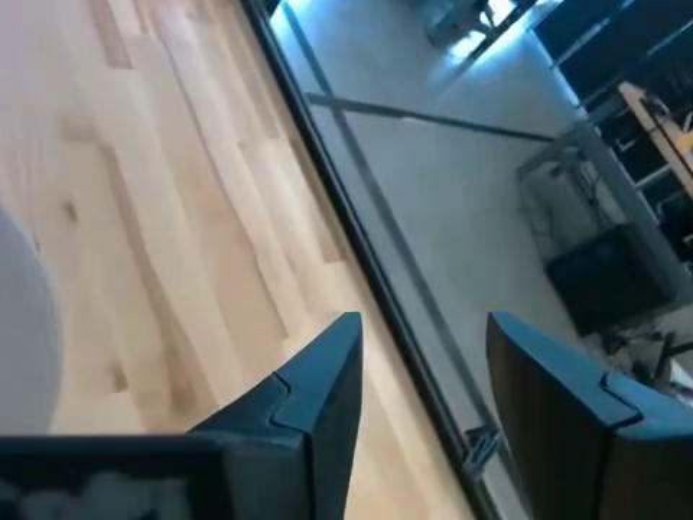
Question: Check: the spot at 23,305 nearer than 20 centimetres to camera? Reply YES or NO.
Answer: NO

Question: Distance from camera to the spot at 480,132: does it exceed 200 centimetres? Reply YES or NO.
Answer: YES

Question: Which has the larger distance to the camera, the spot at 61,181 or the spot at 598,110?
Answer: the spot at 598,110

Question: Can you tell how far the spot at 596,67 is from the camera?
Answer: about 389 centimetres

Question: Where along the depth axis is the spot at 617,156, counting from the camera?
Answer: about 273 centimetres

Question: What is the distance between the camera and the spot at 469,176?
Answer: about 270 centimetres

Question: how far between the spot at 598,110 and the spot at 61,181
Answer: about 308 centimetres

